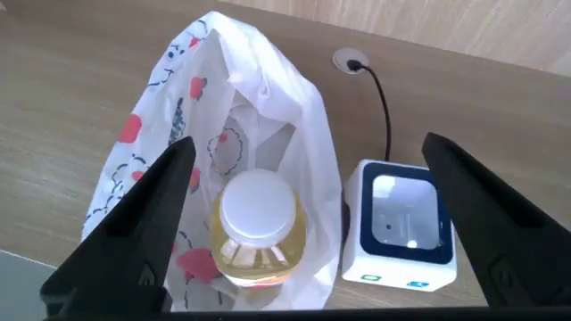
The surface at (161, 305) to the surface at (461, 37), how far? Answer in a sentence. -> The distance is about 54.8 centimeters.
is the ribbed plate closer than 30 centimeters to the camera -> I can't see the ribbed plate here.
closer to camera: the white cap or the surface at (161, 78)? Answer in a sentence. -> The white cap is in front.
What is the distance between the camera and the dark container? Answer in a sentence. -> This image doesn't seem to have a dark container in it.
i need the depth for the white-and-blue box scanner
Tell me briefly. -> Roughly 27.4 centimeters.
